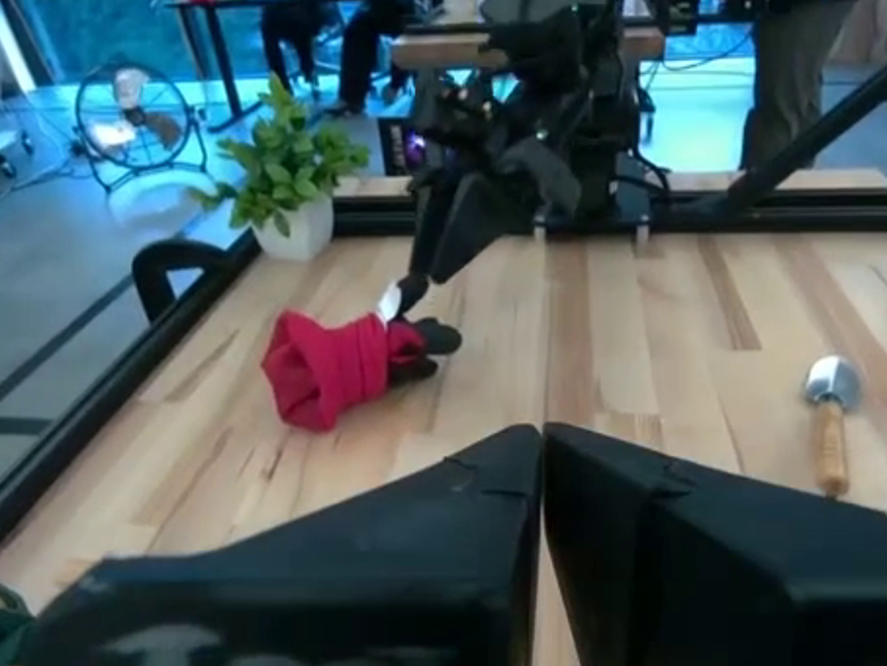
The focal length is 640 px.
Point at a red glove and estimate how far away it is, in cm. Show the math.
Position in the image: (331, 367)
Opposite edges: (265, 370), (431, 374)
Size in the image = √((431 − 265)² + (374 − 370)²) = 166 px
Real size ≈ 12.1 cm
Depth = focal length × real size / size in the image = 640 × 12.1 / 166 = 46.7 cm
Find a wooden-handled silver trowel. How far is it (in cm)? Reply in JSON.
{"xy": [833, 386], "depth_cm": 44.0}
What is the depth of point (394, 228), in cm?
71.8
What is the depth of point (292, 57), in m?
3.749
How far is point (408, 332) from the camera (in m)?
0.449
